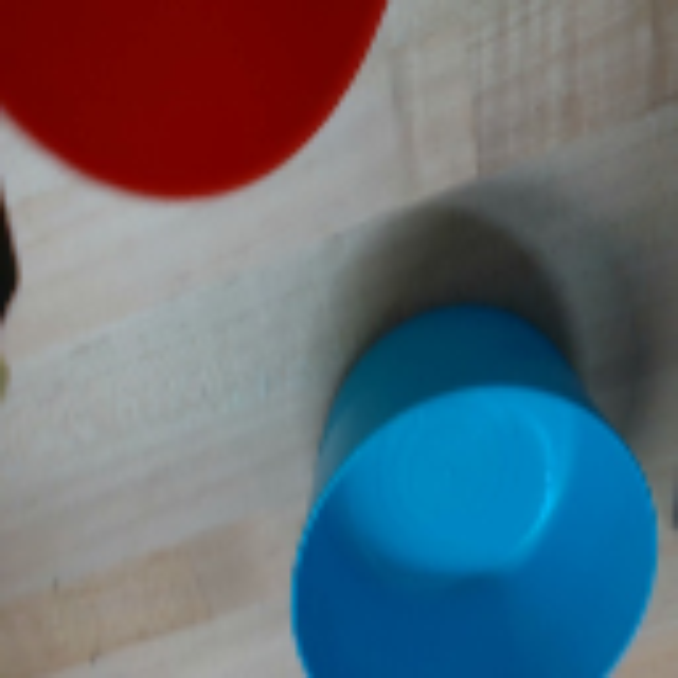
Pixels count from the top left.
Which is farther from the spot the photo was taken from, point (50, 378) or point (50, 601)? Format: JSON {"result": "point (50, 601)"}
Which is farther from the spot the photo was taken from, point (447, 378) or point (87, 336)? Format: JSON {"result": "point (87, 336)"}
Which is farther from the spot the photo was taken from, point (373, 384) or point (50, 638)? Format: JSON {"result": "point (50, 638)"}
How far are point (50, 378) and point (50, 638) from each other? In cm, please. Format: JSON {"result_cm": 9.1}
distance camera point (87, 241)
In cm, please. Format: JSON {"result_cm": 18.5}
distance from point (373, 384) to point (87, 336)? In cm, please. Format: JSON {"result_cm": 8.6}
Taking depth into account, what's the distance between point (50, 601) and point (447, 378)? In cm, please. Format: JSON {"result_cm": 16.4}
